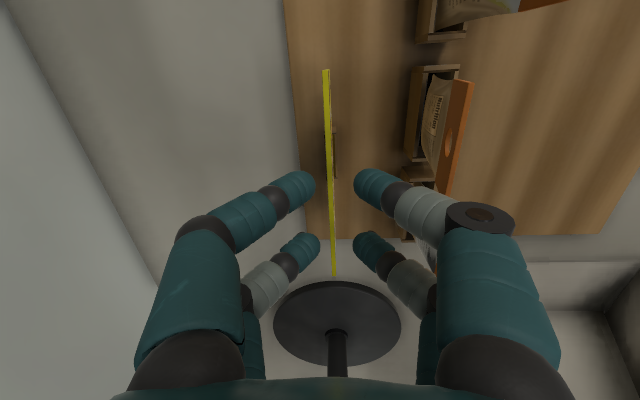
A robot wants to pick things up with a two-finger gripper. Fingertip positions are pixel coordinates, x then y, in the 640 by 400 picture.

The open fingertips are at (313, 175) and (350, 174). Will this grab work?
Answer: Yes

